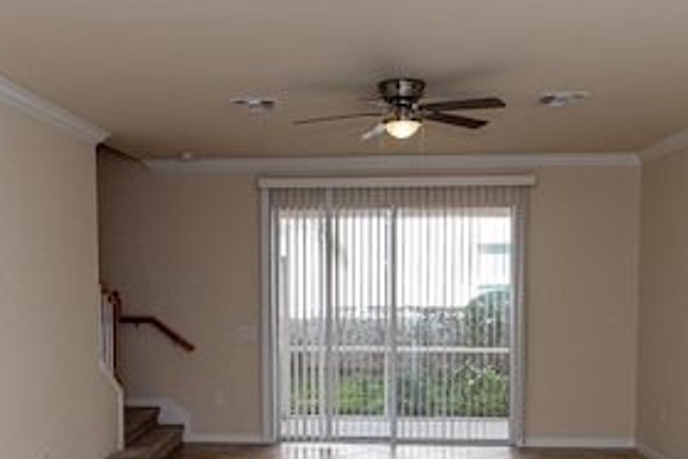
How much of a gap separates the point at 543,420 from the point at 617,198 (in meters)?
2.20

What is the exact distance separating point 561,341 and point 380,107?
10.9 feet

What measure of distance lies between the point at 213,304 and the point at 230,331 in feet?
1.03

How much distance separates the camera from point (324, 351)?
718cm

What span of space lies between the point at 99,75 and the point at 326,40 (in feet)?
4.55

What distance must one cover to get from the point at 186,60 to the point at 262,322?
3.72 m

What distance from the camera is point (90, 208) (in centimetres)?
572

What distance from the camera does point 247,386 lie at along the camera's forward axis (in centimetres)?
720

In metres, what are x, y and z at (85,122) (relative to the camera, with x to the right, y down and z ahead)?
(-1.85, -0.74, 5.43)

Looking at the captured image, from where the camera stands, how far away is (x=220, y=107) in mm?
4960

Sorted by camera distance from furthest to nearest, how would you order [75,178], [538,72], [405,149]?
[405,149] → [75,178] → [538,72]

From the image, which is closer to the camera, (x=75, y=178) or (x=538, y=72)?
(x=538, y=72)

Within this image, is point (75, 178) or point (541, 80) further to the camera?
point (75, 178)

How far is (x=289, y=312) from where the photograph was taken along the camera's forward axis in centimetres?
721

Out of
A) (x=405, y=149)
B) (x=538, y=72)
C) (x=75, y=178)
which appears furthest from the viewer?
(x=405, y=149)

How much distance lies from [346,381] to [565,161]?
115 inches

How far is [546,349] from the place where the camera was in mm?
7067

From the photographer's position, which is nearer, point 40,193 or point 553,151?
point 40,193

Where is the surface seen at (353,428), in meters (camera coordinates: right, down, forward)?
(0.09, 1.96, 7.15)

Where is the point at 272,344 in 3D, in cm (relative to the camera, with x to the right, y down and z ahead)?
(-70, 113, 716)

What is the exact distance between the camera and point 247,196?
286 inches

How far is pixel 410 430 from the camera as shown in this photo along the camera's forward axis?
712 centimetres

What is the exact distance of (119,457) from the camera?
5.85 m
